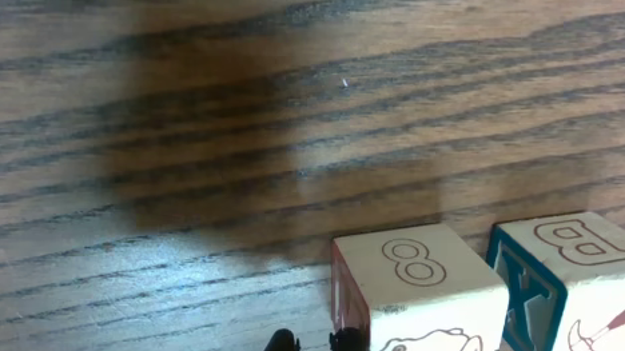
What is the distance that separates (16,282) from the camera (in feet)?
0.32

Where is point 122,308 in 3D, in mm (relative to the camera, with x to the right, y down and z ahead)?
(-47, 33, 105)

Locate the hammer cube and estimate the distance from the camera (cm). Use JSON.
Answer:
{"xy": [586, 296], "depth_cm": 9.3}

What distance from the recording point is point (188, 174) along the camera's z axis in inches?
3.76

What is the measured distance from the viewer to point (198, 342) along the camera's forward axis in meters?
0.11

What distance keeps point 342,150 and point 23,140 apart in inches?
2.61

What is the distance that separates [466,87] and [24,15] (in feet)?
0.30

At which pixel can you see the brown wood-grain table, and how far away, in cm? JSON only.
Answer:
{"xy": [80, 224], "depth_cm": 9.5}

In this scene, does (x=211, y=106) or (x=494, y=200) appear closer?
(x=211, y=106)

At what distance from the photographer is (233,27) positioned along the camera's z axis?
0.09 m

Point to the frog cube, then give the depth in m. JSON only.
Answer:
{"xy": [422, 307], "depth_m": 0.084}

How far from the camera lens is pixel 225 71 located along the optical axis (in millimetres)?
89

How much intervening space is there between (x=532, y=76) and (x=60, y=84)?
0.10m

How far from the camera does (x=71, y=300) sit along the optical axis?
0.10 m

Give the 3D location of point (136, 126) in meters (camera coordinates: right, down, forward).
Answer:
(-0.036, -0.010, 0.089)

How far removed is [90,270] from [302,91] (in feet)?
0.21

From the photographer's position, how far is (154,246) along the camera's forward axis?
100 millimetres

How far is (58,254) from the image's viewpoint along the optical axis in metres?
0.10
